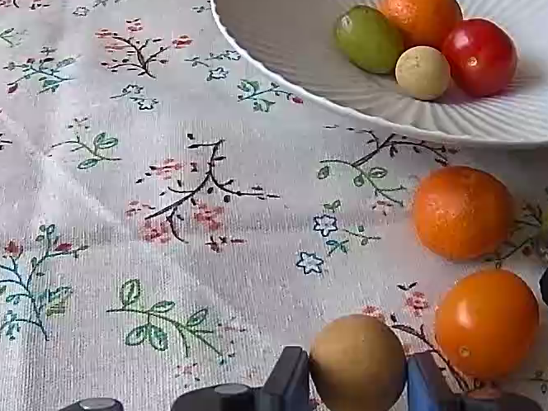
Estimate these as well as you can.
Q: Compared with the right side of the image, does the left side show more or less of the orange tomato-like fruit at 485,323?
1: more
2: less
A: 2
Q: If the orange tomato-like fruit at 485,323 and the small brown round fruit at 357,366 were accidentally swapped, on which side of the small brown round fruit at 357,366 would the orange tomato-like fruit at 485,323 then be, right or left?
1: left
2: right
A: 1
Q: Sliding the rough-skinned orange at 463,212 toward the small brown round fruit at 357,366? Push it left or right, as the camera sees it?
1: right
2: left
A: 2
